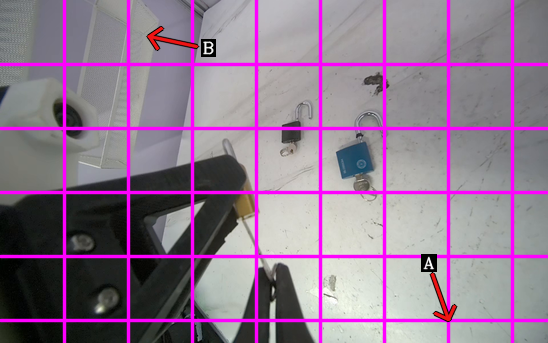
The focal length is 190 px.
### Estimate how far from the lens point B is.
Around 41.9 centimeters

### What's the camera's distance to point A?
Around 17.8 centimeters

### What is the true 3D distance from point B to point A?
Around 63.3 centimeters

